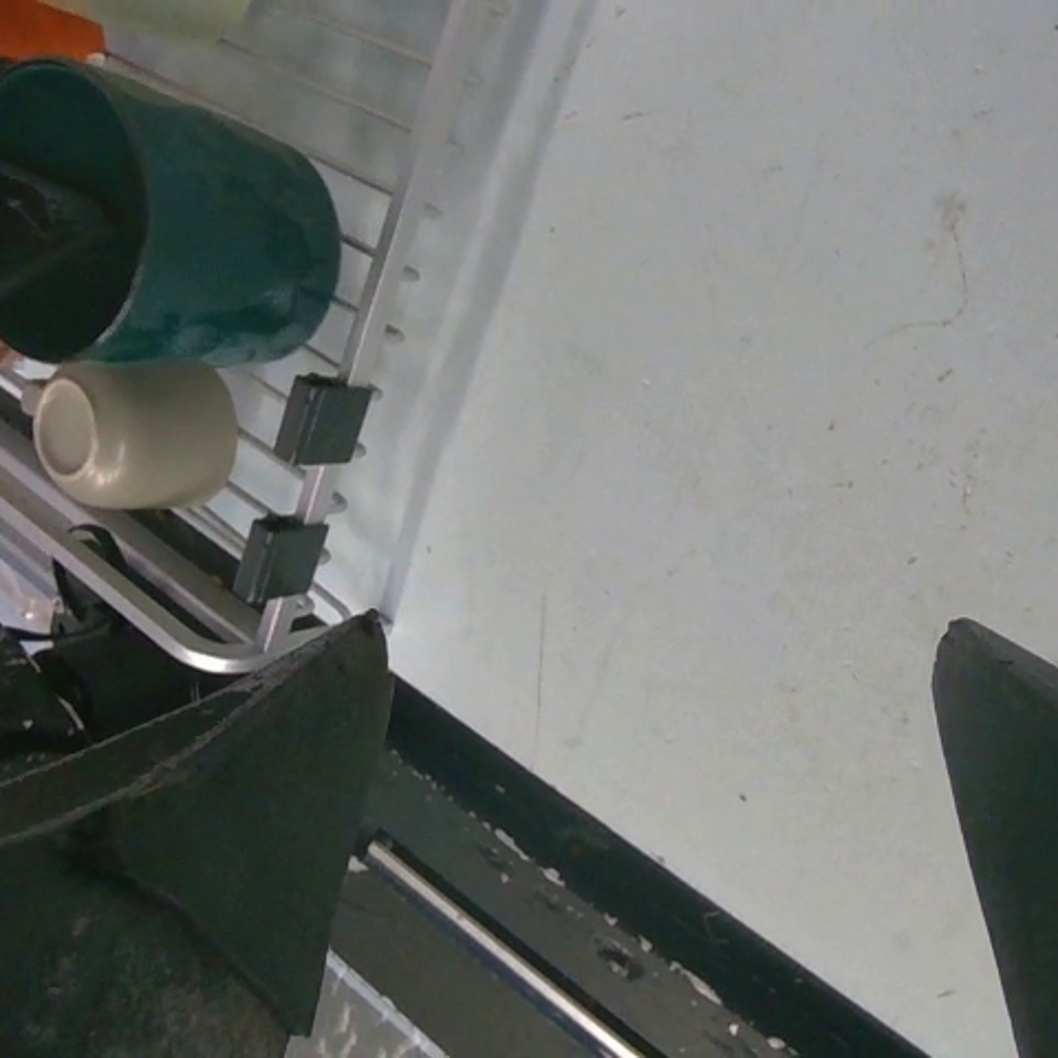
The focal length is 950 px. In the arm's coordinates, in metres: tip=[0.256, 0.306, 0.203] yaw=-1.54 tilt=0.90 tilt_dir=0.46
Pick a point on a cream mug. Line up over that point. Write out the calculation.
Cream mug: at (133, 424)
Spot straight below the gripper: (928, 529)
Error right in the picture: about -0.281 m
Error up in the picture: about 0.036 m
Picture right, in the arm's axes = (cos(yaw), sin(yaw)) = (cos(-1.54), sin(-1.54)) = (0.031, -1.000)
Picture up, in the arm's axes = (-sin(yaw), cos(yaw)) = (1.000, 0.031)
Move = error right * picture right + error up * picture up = -0.281 * (0.031, -1.000) + 0.036 * (1.000, 0.031) = (0.027, 0.282) m
Target = tip + move = (0.256, 0.306) + (0.027, 0.282) = (0.283, 0.588) m
Distance to move = sqrt(0.027^2 + 0.282^2) = 0.283 m
Lined up to begin with (within 0.02 m)? 0.283 >= 0.02, so no
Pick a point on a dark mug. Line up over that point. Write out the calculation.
Dark mug: at (203, 281)
Spot straight below the gripper: (928, 529)
Error right in the picture: about -0.208 m
Error up in the picture: about 0.081 m
Picture right, in the arm's axes = (cos(yaw), sin(yaw)) = (cos(-1.54), sin(-1.54)) = (0.031, -1.000)
Picture up, in the arm's axes = (-sin(yaw), cos(yaw)) = (1.000, 0.031)
Move = error right * picture right + error up * picture up = -0.208 * (0.031, -1.000) + 0.081 * (1.000, 0.031) = (0.075, 0.211) m
Target = tip + move = (0.256, 0.306) + (0.075, 0.211) = (0.331, 0.517) m
Distance to move = sqrt(0.075^2 + 0.211^2) = 0.224 m
Lined up to begin with (within 0.02 m)? 0.224 >= 0.02, so no
